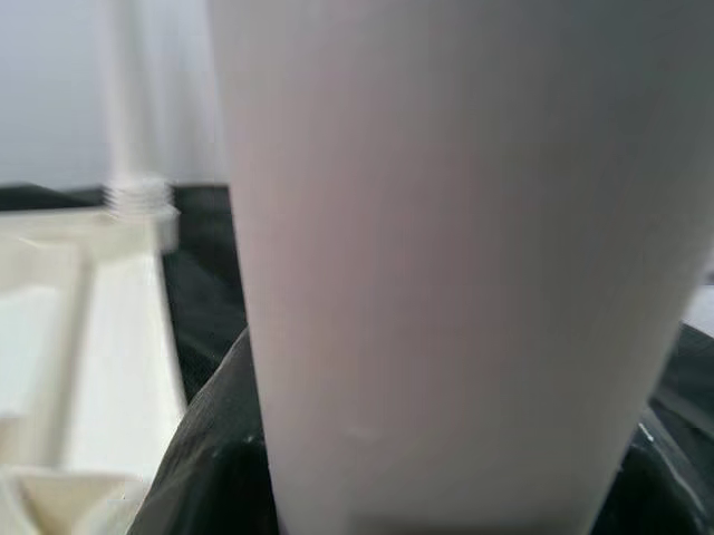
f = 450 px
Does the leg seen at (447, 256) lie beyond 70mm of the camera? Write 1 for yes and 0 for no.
0
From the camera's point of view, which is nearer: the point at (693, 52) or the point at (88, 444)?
The point at (693, 52)
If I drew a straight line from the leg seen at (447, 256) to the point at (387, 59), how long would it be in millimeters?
About 19mm
